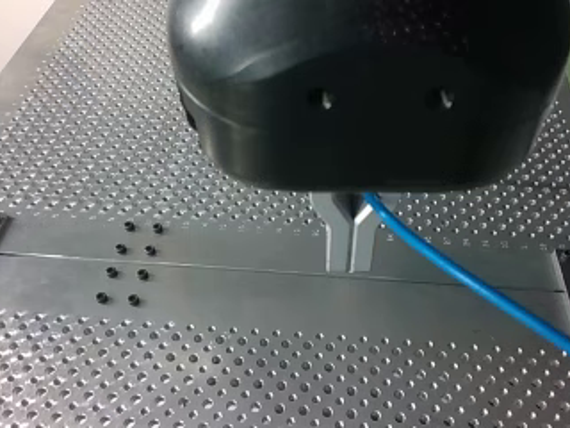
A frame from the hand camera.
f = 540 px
Query: Give the depth of point (200, 329) relative to the camera. I need it in centimetres.
Result: 49.9 centimeters
Query: In this picture, how far from the camera is point (569, 280)? I need it in centimetres.
Result: 52.3 centimeters
Query: the depth at point (50, 179)? I need it in centimetres.
Result: 63.4 centimeters
Query: how about point (569, 318), is it farther than 27 centimeters from the camera
(yes/no)
Result: yes
Query: Give me the range from the camera to point (366, 350). I need it in centimetres.
Result: 48.1 centimeters
Query: Along the viewing direction, how far away is point (474, 329)? I need it in centimetres.
Result: 49.4 centimeters
Query: What depth does the camera see point (487, 336) at? I need it in centimetres.
Result: 48.9 centimeters
